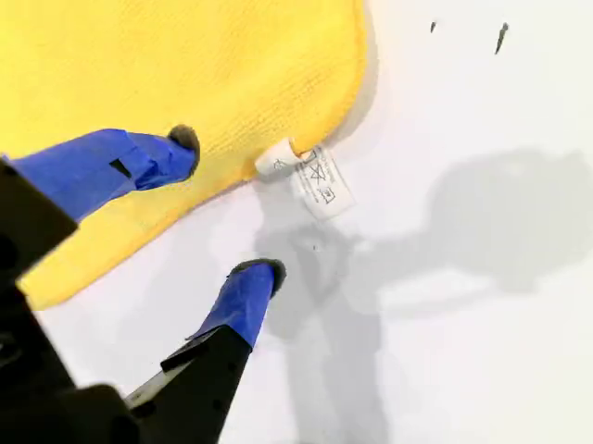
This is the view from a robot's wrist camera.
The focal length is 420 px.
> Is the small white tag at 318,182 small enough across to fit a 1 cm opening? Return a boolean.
false
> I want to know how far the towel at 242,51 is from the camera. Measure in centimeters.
Estimated at 21.3 cm.
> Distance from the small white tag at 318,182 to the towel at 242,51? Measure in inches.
That's roughly 3.0 in.
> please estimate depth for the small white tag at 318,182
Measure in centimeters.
22.1 cm from the camera.
